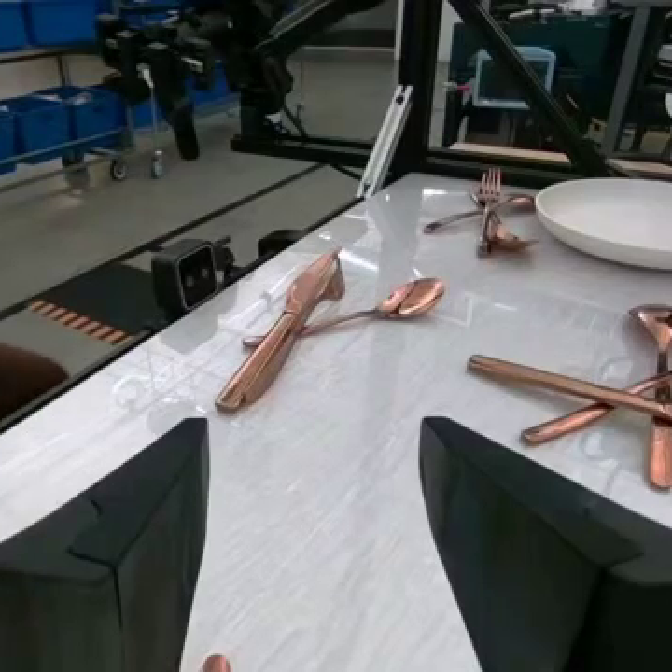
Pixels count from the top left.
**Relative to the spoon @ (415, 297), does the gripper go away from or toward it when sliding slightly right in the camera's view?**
Toward

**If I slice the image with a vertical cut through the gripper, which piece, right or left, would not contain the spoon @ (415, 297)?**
Left

